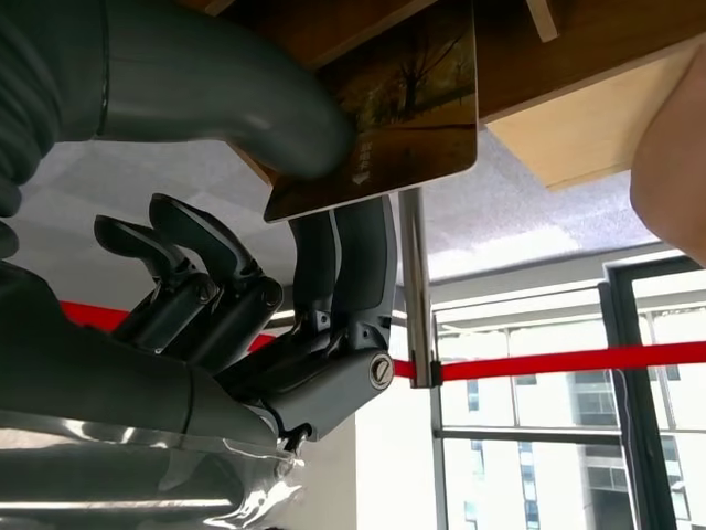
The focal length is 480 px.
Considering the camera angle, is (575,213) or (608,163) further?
(575,213)

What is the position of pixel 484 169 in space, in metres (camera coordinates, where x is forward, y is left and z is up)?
(1.934, -0.519, 0.379)

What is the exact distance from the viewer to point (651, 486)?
285.1cm

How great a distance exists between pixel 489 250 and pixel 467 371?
1684 millimetres

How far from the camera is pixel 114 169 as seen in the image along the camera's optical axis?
1.850 meters

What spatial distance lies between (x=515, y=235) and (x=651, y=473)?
1.659m

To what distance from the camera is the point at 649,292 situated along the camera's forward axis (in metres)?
2.973

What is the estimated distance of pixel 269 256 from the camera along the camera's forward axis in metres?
2.808

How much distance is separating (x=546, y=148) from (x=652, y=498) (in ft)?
10.595

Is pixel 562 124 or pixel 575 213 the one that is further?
pixel 575 213

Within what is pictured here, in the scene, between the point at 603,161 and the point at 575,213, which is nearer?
the point at 603,161

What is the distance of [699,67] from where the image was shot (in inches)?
11.58

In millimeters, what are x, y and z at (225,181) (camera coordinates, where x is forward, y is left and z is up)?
(1961, 536, 349)

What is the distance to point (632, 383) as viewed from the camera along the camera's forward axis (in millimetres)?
3041

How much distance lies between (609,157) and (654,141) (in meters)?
0.050

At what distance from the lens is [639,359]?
1.025 m

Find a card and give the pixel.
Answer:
(393, 122)

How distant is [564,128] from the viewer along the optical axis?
374 millimetres
